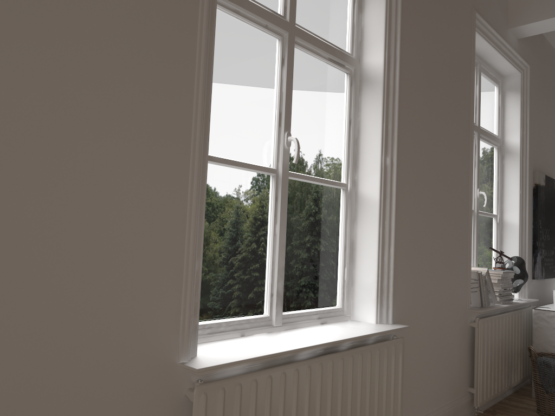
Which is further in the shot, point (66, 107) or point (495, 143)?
point (495, 143)

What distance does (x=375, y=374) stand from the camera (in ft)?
6.74

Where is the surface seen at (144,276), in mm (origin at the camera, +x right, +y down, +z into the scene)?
(-368, 190, 1329)

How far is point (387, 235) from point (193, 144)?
1211mm

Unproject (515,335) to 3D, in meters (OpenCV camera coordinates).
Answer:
(1.70, 0.91, 3.43)

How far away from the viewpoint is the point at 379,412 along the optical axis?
208 cm

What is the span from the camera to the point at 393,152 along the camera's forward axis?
2353 millimetres

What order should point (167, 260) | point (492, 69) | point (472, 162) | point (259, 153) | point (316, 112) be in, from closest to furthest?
point (167, 260)
point (259, 153)
point (316, 112)
point (472, 162)
point (492, 69)

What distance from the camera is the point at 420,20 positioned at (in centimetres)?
257

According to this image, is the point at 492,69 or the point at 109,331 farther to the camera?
the point at 492,69

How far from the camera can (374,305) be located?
2.28 meters

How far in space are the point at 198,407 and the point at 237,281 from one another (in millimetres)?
577

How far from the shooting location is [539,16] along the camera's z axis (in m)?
3.50

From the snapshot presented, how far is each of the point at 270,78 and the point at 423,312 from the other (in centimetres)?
146

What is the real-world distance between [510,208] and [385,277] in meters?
2.19

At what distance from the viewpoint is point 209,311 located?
176 centimetres

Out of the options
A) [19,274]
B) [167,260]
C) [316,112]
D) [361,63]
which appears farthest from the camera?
[361,63]

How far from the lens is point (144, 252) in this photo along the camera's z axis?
133 centimetres

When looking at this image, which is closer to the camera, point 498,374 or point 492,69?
point 498,374

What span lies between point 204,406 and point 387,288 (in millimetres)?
1197

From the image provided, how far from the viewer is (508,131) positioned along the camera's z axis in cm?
401

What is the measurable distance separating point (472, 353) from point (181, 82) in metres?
2.58

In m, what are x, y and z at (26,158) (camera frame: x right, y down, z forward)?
(-0.58, -0.11, 1.11)
